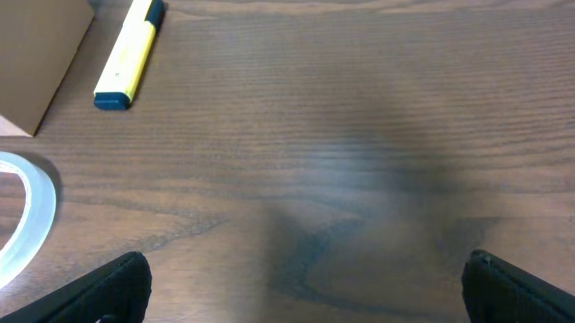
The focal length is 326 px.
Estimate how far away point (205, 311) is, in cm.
16.8
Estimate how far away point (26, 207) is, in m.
0.195
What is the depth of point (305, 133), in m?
0.217
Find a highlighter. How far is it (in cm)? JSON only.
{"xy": [129, 50], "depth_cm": 24.6}
